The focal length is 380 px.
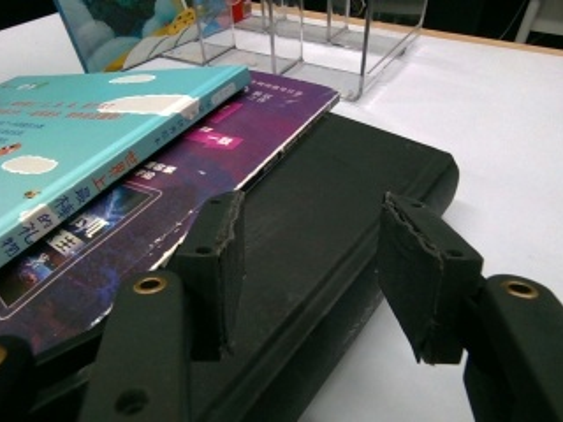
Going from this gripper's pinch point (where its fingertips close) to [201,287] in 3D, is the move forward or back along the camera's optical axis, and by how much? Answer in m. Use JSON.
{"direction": "back", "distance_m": 0.038}

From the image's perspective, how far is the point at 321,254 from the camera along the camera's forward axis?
143 mm

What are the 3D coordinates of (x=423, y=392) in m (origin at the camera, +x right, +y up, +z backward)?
(0.053, -0.068, -0.141)

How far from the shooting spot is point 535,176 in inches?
8.99

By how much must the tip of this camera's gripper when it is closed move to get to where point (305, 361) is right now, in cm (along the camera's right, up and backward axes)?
(-0.1, -4.1, -0.8)

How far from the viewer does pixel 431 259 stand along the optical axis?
7.5 cm

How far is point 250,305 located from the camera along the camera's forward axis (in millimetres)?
129

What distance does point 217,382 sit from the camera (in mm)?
111

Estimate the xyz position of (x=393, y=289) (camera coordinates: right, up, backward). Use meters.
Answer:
(0.028, -0.019, -0.095)

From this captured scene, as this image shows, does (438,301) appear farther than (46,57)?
No

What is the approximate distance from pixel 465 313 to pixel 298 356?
60mm

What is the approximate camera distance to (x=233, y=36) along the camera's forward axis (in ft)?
1.244

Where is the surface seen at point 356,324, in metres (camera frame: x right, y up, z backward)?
(0.027, -0.041, -0.139)

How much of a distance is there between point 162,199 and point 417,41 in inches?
13.47

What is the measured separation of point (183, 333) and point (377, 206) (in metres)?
0.117

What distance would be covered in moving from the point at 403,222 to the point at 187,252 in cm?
5.0

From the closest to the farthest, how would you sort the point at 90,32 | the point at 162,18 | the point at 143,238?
1. the point at 143,238
2. the point at 90,32
3. the point at 162,18

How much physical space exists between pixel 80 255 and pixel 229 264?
0.082 meters

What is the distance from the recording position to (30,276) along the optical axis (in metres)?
0.131

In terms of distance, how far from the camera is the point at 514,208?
0.210 metres

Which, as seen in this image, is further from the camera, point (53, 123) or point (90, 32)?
point (90, 32)

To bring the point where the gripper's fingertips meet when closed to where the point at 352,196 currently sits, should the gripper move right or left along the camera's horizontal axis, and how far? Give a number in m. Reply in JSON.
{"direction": "right", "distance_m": 0.022}

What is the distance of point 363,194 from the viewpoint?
0.547 ft

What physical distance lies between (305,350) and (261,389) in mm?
18

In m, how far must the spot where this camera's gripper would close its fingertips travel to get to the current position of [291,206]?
0.051

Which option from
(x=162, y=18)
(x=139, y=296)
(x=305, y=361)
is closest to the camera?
(x=139, y=296)
